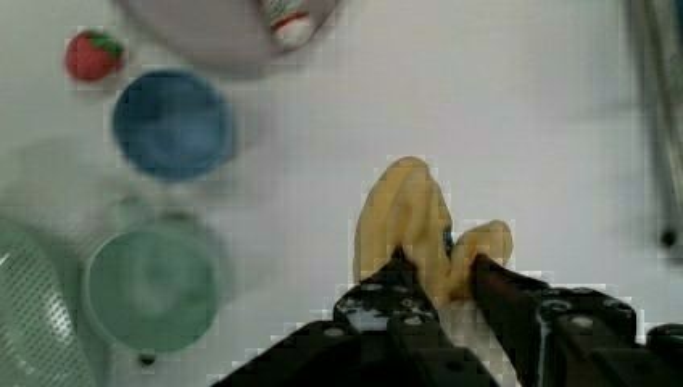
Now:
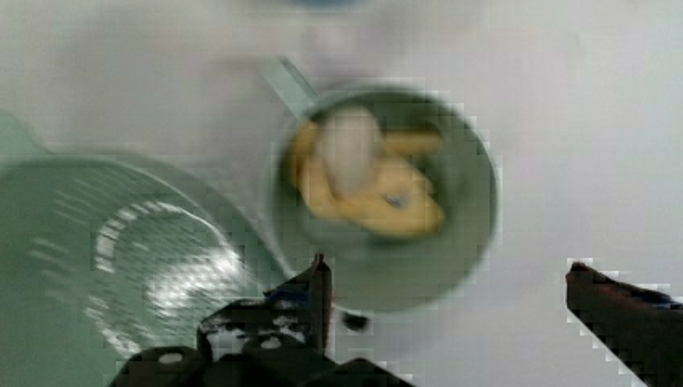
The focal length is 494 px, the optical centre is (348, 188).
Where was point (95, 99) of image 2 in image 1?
out of view
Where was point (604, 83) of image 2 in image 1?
out of view
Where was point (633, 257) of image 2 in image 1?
out of view
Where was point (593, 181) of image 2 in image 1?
out of view
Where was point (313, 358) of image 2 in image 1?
on the gripper
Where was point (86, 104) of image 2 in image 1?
out of view
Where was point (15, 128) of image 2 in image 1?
out of view
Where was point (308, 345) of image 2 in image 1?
on the gripper
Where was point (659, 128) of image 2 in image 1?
out of view
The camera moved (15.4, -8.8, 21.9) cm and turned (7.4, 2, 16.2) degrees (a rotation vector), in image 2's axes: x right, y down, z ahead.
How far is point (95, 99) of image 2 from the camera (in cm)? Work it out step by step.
Same point in image 1: out of view, so can't triangulate
Depth ≈ 33.8 cm
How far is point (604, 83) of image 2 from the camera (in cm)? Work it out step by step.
Same point in image 1: out of view, so can't triangulate
Depth ≈ 32.8 cm
